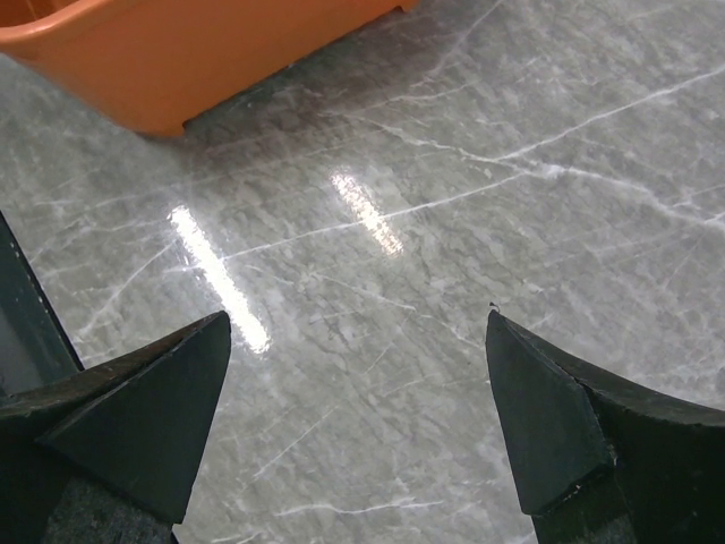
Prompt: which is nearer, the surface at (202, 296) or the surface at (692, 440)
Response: The surface at (692, 440)

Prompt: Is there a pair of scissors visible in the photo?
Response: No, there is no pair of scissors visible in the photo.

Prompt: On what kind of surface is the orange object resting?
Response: The orange object is resting on a glossy grey surface with a white-veined marble pattern.

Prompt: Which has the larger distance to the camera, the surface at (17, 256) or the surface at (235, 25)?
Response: The surface at (17, 256)

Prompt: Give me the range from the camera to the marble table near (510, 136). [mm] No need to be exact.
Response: Approx. 391 millimeters

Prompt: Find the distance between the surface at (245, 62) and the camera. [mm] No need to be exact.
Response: Approx. 366 millimeters

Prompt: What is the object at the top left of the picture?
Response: It is an orange container that appears to be made of plastic, only partly in view.

